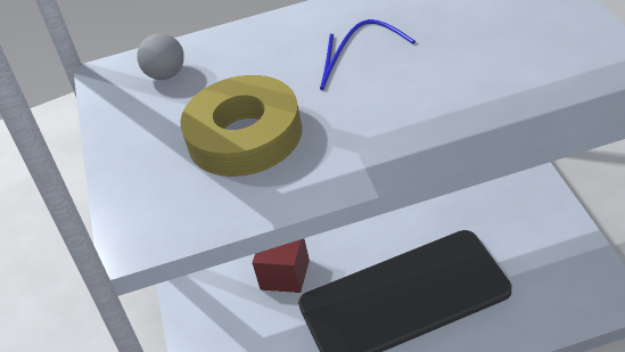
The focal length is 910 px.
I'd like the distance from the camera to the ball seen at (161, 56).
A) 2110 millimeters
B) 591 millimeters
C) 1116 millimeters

B

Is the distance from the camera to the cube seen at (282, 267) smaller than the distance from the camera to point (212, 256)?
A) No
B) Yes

A

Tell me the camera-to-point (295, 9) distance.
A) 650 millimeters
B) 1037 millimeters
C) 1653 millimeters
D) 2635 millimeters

A

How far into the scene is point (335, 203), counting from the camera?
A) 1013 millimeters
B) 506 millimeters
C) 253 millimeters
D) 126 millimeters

B

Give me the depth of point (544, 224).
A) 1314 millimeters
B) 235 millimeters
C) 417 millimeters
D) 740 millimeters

D

